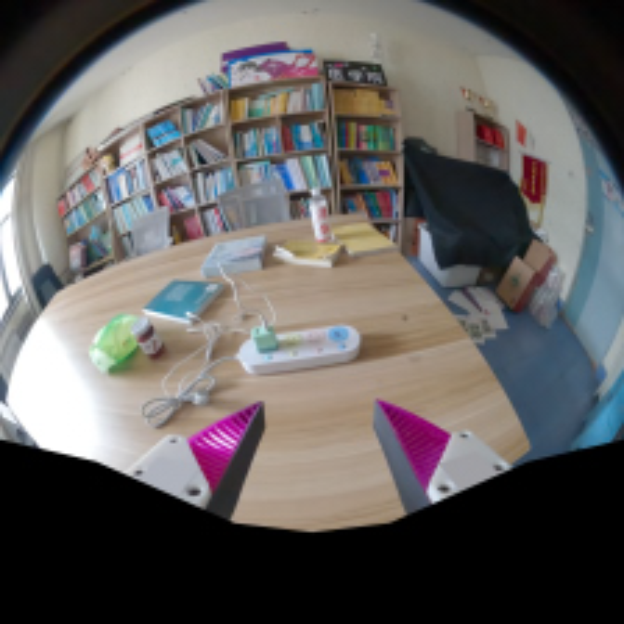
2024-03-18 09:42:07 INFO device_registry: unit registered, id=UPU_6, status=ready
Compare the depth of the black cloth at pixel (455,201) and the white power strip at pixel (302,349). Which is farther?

the black cloth

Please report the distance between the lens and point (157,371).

around 45.2 cm

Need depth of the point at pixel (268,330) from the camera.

around 42.4 cm

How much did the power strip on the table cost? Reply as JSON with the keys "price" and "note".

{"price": null, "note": "I can't tell the price from the photo."}

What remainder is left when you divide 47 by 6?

Dividing 47 by 6 leaves a remainder of 5.

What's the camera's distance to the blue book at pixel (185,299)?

around 64.1 cm

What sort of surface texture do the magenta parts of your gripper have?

The magenta parts of my gripper have a ridged surface.

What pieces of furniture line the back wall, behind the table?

Bookshelves full of books

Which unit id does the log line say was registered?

UPU_6

